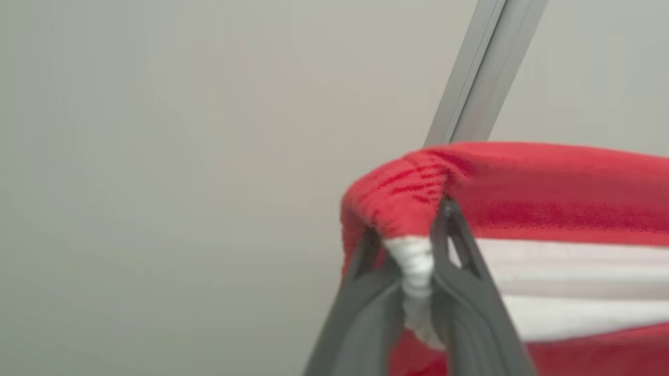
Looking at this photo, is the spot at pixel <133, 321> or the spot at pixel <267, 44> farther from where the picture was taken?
spot at pixel <133, 321>
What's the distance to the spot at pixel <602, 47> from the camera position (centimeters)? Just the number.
40.9
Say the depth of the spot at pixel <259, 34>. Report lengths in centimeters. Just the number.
36.7
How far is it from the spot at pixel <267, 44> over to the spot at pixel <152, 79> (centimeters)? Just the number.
9.0
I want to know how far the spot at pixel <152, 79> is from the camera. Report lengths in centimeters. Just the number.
37.3
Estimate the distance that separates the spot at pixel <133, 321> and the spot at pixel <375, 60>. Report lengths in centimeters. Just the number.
33.1
